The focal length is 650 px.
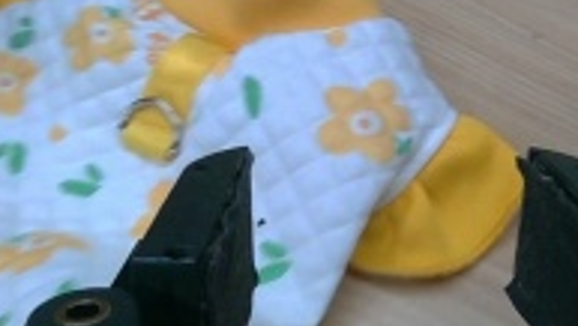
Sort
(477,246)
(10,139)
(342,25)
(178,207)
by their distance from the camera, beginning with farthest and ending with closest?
(10,139) → (342,25) → (477,246) → (178,207)

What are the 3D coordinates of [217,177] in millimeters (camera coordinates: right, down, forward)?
(-10, 2, 93)

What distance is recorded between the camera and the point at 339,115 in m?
0.191

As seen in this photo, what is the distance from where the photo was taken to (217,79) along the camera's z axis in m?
0.210

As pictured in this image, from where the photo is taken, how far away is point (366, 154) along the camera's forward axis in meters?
0.185

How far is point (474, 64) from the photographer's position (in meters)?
0.238

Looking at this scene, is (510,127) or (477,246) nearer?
(477,246)

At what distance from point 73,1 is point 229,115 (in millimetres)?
87

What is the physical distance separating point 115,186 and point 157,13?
0.067 meters

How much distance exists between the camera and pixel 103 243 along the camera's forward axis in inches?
7.67

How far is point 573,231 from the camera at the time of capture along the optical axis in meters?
0.079

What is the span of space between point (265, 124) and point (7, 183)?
90mm

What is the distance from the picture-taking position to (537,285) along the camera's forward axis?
90mm

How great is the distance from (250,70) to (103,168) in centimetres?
5.9

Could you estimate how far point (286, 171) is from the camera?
189 millimetres

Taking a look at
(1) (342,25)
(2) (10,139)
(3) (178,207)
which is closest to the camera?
(3) (178,207)

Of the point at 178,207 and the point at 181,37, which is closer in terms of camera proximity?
the point at 178,207

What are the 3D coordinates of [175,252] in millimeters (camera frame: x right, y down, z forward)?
(-13, 10, 75)

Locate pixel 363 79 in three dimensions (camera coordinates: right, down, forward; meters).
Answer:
(0.023, -0.026, 0.198)

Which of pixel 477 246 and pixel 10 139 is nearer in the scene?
pixel 477 246

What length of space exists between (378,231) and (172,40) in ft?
0.328

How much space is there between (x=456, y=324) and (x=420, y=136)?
0.183 ft

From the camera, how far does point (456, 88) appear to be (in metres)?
0.232
